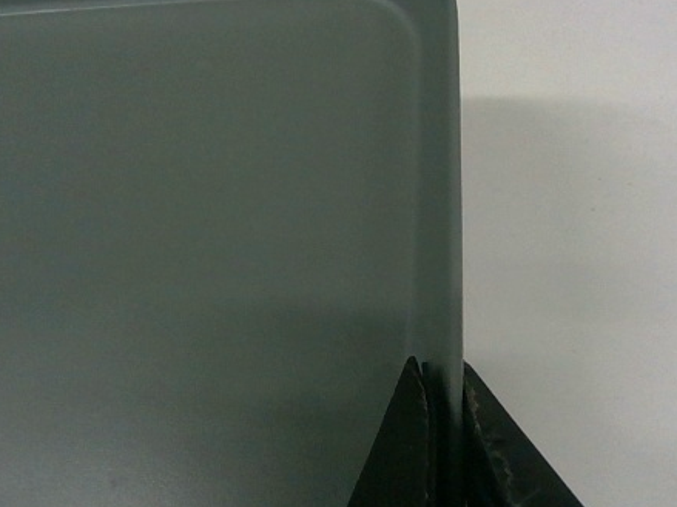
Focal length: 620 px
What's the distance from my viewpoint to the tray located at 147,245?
127 mm
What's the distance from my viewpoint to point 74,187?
138 mm
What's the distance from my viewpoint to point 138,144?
141 mm
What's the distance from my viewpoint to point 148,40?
154 mm
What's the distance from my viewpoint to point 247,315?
117 mm
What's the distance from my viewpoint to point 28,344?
121 mm
